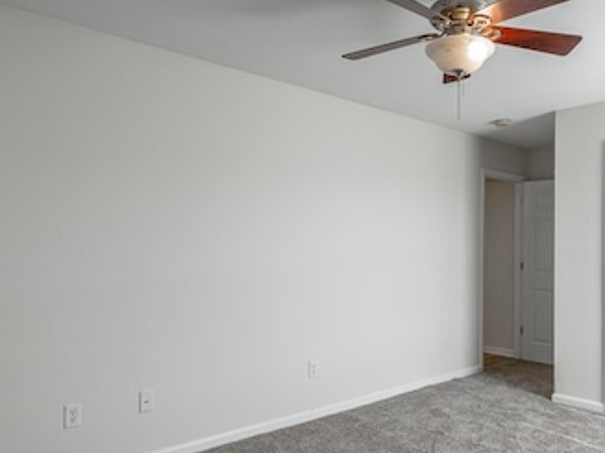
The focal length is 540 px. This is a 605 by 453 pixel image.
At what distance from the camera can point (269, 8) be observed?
2697mm

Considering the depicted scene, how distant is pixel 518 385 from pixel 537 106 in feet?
8.10

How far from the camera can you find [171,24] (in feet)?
9.76

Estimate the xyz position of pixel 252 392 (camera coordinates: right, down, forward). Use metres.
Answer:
(-0.31, 1.11, 3.64)

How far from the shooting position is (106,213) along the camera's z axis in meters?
3.10

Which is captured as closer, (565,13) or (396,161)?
(565,13)

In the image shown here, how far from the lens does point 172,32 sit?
3071 millimetres

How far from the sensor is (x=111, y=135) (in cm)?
314

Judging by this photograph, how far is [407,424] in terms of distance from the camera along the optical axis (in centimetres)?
373

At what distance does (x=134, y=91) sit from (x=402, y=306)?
2.71 meters

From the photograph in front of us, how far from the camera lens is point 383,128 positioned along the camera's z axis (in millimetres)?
4526

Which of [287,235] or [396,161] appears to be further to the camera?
[396,161]

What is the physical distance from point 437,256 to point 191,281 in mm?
2467

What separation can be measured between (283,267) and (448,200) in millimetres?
2020

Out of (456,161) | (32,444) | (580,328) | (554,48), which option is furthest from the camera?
(456,161)

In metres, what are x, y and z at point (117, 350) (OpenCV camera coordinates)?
(-0.99, 0.68, 3.10)

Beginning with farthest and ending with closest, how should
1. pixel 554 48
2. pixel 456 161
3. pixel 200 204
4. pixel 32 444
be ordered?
pixel 456 161 > pixel 200 204 > pixel 32 444 > pixel 554 48

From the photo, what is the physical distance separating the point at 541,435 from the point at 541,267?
267 centimetres

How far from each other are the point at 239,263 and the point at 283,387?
37.1 inches

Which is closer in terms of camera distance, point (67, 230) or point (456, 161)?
point (67, 230)

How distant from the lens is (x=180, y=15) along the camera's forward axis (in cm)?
285

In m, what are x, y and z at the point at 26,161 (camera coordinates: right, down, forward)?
(-1.34, -0.32, 2.88)

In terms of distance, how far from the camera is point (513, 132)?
16.7 feet
